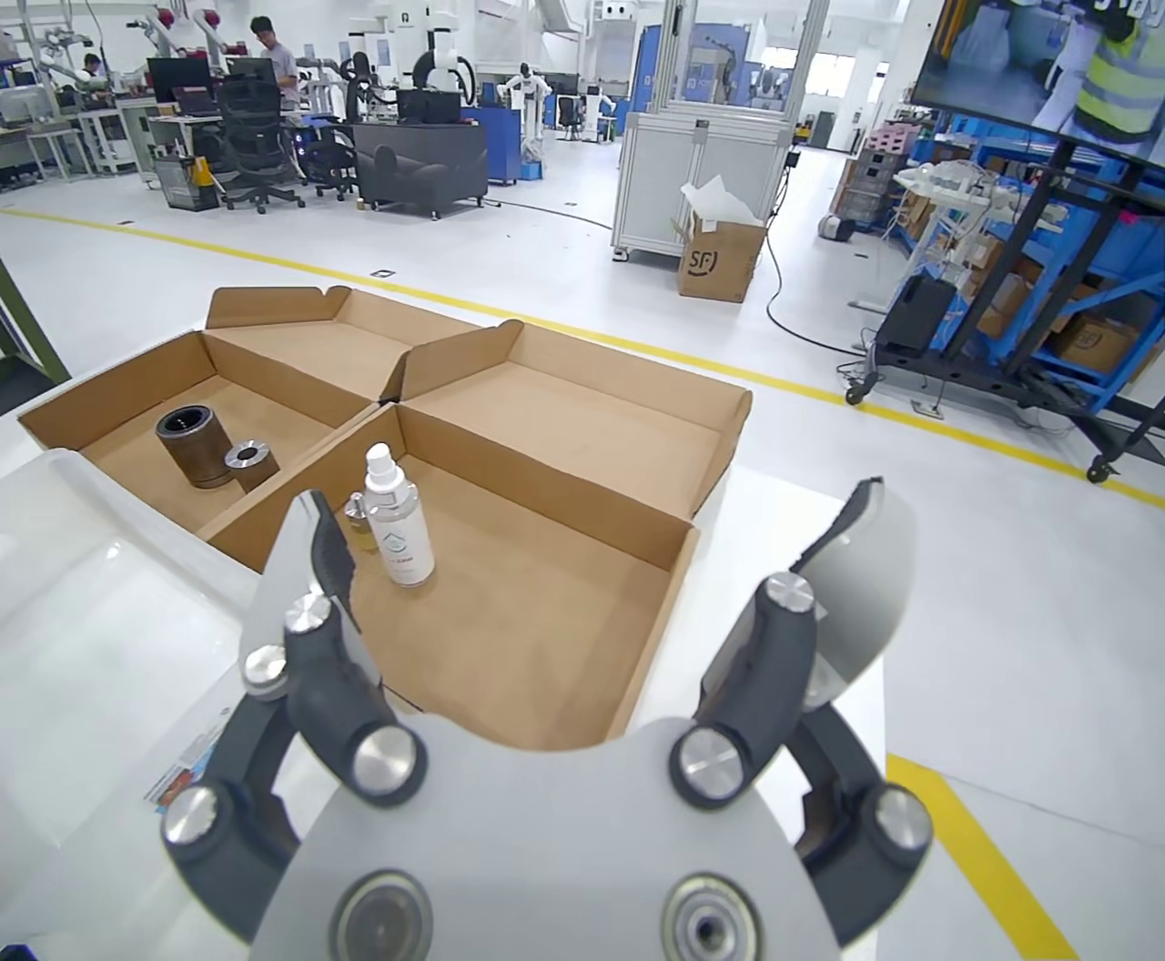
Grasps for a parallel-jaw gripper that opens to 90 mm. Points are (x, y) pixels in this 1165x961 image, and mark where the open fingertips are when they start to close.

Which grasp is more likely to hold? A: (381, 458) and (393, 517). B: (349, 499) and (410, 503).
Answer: A

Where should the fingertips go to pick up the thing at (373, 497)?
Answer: [[360, 476], [420, 479]]

